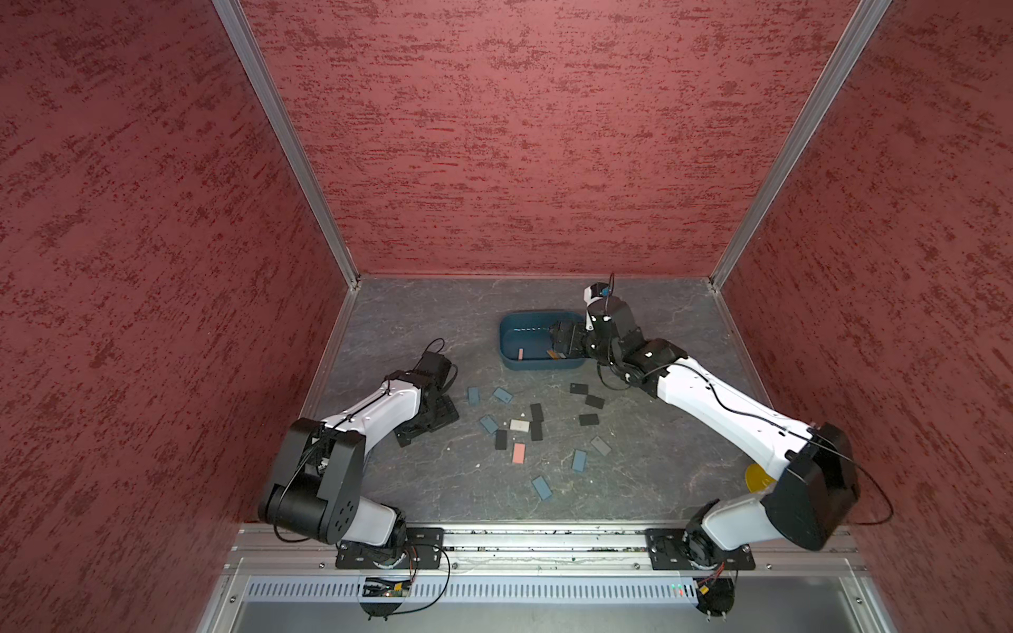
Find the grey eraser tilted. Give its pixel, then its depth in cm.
(596, 442), 89.1 cm
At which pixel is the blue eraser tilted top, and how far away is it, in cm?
(502, 394), 96.9 cm
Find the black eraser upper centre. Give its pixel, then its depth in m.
(536, 409), 0.948 m
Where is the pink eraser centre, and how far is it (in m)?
(519, 449), 0.881 m
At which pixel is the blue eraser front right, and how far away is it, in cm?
(580, 457), 86.6 cm
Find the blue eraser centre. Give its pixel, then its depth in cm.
(489, 424), 91.7 cm
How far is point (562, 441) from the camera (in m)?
0.90
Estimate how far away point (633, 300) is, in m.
1.18
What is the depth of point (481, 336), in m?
1.08
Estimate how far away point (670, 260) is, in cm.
120.9
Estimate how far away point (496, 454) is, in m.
0.88
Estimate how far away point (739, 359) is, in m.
1.05
